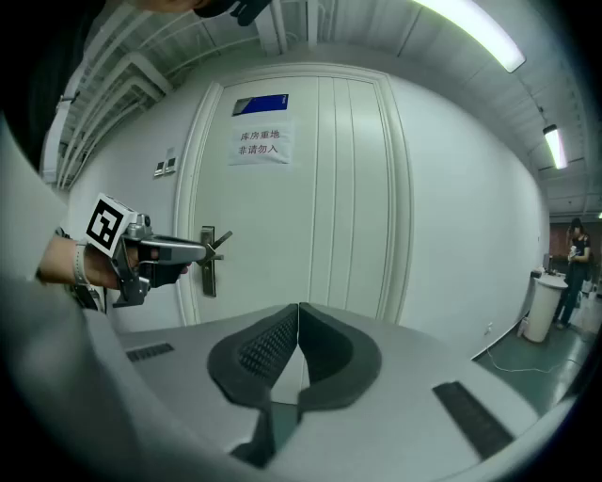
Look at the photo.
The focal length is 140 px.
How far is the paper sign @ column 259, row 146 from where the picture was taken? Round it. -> The camera is 59 cm from the paper sign @ column 259, row 146.
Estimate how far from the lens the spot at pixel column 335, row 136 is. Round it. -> Around 57 cm.
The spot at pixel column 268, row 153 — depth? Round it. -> Maybe 59 cm.
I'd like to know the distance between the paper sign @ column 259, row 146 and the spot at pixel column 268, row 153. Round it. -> They're about 7 cm apart.
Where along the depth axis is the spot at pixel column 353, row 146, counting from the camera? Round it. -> Close to 57 cm.
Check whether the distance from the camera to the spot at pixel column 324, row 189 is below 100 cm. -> yes
